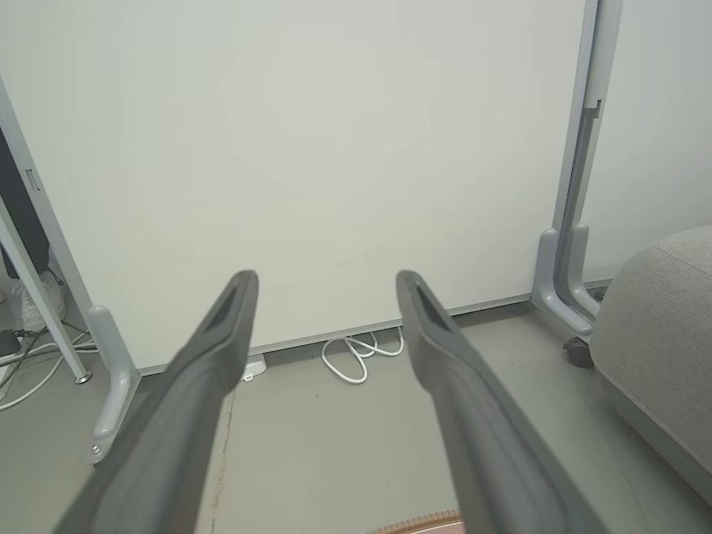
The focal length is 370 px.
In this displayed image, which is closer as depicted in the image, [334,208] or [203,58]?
[203,58]

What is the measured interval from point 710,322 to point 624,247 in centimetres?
52.8

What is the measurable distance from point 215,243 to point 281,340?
0.264 meters

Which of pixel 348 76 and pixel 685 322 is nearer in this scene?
pixel 685 322

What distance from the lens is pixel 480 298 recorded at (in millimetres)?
865

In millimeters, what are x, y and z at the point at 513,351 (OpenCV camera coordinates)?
(356, 189, 838)

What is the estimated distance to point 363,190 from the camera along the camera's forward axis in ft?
2.243

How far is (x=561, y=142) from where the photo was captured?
0.729 metres

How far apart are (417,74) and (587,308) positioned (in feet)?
2.111

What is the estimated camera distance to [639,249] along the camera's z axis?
90.4cm

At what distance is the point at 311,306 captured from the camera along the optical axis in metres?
0.775

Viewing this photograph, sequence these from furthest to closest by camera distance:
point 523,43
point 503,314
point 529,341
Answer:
point 503,314 > point 529,341 > point 523,43

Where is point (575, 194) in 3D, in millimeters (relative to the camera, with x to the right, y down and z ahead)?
(476, -158, 796)

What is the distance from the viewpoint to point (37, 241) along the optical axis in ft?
3.474

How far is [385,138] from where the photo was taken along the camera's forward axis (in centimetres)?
64.9

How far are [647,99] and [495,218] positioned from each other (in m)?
0.381

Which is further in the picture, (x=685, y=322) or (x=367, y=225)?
(x=367, y=225)

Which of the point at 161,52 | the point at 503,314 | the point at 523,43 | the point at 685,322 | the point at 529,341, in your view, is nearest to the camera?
the point at 685,322

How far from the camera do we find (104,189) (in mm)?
585

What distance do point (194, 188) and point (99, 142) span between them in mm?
160

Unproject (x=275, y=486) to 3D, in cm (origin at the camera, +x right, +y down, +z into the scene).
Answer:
(-13.1, 36.2, 59.5)

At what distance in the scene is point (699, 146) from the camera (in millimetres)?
804

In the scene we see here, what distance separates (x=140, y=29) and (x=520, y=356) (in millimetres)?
935
